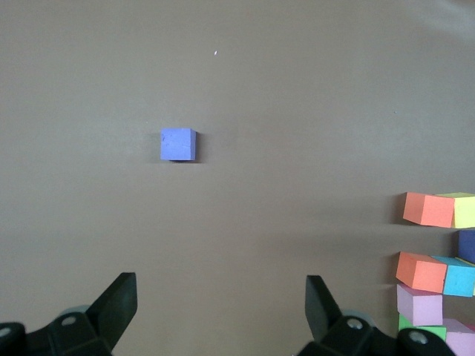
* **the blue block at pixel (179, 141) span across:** 0.066 metres
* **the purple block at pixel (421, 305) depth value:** 0.579 metres
